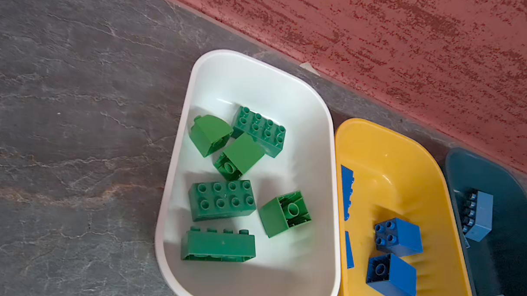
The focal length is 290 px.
Q1. Imagine sliding the white tub at <279, 288> to where the green brick at <218, 200> is: how far left/right, up/down and forward/back does it go, by the camera's axes?
A1. left by 6.0 centimeters / up by 8.3 centimeters / back by 0.7 centimeters

Q2. Within the camera frame, is the yellow tub at <398, 177> situated up or down from the white tub at <279, 288>?
A2. up

Q3. Which side is the blue brick at <398, 238> on compared to the white tub at <279, 288> in the image, right or left?
A3. right

Q4. Which direction on screen, down or up, brings the blue brick at <398, 238> to the white tub at <279, 288>?
A4. down

Q5. To reach the white tub at <279, 288>, which way would the yellow tub at <398, 177> need to slide across the image, right or left?
A5. left

